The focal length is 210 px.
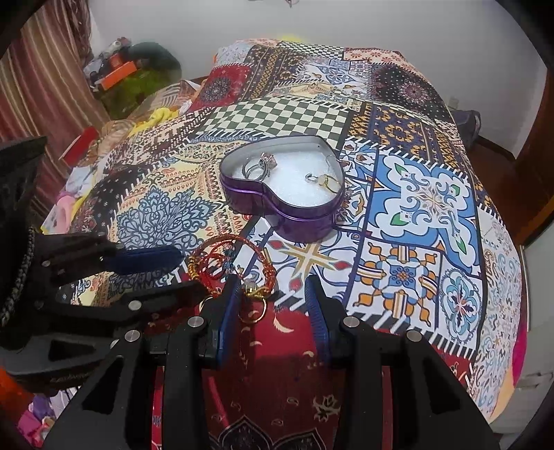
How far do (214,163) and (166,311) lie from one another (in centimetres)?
16.7

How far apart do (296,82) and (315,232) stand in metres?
0.501

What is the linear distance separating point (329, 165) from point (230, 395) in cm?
17.4

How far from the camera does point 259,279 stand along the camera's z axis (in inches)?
5.48

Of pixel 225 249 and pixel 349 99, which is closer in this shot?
pixel 225 249

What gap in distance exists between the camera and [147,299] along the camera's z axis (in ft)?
0.332

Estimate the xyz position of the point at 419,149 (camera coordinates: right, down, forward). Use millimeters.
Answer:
(192, -103, 213)

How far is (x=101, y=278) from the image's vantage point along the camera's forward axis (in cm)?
16.6

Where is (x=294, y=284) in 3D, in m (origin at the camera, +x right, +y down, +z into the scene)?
(0.016, 0.035, 0.133)

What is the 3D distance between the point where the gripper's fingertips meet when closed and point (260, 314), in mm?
18

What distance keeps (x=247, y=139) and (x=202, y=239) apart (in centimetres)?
13.6

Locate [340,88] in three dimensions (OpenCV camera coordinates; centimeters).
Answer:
(18.8, -37.4, 45.8)

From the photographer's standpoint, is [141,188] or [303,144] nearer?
[303,144]

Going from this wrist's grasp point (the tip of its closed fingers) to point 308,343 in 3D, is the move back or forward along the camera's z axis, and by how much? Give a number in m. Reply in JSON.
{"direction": "back", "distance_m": 0.028}

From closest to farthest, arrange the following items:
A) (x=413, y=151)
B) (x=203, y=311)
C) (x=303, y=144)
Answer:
(x=203, y=311)
(x=303, y=144)
(x=413, y=151)

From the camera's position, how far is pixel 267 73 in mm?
513

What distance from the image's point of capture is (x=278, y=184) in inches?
6.26

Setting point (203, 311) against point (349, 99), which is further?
point (349, 99)

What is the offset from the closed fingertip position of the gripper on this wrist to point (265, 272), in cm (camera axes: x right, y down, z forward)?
(-0.4, -0.7, 1.2)

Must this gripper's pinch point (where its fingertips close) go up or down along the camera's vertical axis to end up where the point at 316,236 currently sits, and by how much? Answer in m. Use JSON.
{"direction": "up", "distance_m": 0.031}

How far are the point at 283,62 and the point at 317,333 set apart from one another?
0.694 m

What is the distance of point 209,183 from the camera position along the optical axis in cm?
20.2

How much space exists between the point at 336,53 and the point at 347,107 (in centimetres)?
57.0

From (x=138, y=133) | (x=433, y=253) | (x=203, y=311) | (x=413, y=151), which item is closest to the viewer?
(x=203, y=311)

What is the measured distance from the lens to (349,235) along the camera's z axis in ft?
0.508

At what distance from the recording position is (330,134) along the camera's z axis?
0.776 feet

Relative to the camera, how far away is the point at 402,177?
190 mm
